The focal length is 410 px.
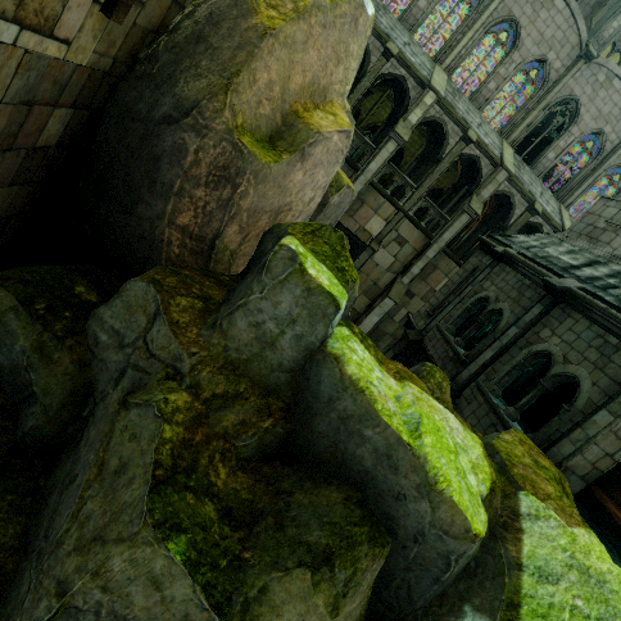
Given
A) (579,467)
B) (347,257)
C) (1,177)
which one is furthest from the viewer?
(579,467)

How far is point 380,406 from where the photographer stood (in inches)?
144

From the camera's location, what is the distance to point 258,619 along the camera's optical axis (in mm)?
2904

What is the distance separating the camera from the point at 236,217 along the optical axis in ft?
17.3

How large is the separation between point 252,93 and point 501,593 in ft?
19.5

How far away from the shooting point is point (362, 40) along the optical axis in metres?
6.68

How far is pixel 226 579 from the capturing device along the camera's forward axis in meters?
3.00

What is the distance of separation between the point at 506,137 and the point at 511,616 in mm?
27484

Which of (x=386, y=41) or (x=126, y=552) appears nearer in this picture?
(x=126, y=552)

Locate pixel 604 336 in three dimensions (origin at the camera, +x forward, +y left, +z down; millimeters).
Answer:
(8994, -6712, 606)

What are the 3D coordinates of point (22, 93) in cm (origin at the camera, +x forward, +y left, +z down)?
(471, 313, -236)

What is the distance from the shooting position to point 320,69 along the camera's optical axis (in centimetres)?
603

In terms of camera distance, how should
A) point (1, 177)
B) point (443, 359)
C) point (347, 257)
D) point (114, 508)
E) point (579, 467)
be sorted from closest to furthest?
point (114, 508), point (347, 257), point (1, 177), point (579, 467), point (443, 359)

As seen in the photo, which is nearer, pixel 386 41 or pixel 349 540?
pixel 349 540

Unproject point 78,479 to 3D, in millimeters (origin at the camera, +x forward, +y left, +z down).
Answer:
(3433, 1889, 1388)

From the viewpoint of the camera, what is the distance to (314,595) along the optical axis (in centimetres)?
295

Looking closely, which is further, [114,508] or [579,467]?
[579,467]

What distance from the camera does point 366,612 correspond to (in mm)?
3362

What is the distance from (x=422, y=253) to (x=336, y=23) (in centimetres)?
1974

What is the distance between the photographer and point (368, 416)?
11.8 ft

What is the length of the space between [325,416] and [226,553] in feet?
4.42

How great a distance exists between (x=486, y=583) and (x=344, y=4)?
7415 mm

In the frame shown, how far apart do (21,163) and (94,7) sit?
2166 millimetres
